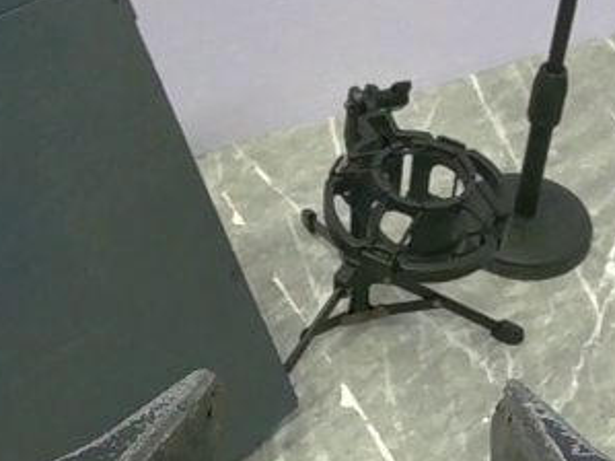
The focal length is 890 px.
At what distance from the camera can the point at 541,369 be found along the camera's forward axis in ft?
1.944

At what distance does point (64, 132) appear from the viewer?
0.431 meters

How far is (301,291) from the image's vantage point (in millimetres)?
656

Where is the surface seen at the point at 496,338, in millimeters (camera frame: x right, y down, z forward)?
(133, 76, 611)

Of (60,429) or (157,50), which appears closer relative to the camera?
(60,429)

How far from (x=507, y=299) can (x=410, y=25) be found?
282mm

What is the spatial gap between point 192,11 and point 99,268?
31.2 centimetres

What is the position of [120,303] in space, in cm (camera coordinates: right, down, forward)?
(-9.3, 3.8, 45.9)

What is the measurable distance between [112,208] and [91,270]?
0.032 metres

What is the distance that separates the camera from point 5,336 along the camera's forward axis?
425 millimetres

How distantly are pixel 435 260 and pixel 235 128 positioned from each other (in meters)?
0.381

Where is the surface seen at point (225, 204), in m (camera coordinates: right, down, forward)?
(-0.064, -0.020, 0.727)

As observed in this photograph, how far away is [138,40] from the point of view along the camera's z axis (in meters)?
0.448

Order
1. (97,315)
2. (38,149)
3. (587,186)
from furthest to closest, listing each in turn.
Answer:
(587,186) > (97,315) > (38,149)

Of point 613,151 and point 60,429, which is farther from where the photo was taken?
point 613,151

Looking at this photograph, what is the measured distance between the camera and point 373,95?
1.618 feet

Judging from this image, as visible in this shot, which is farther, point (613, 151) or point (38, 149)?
point (613, 151)

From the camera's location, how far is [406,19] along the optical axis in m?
0.788

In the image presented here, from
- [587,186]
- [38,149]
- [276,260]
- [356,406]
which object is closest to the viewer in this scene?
[38,149]

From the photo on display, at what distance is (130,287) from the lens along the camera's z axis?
0.462 meters

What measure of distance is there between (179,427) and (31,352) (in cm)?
33.7

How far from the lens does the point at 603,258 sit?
0.667 metres

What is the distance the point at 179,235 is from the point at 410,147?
12.9cm
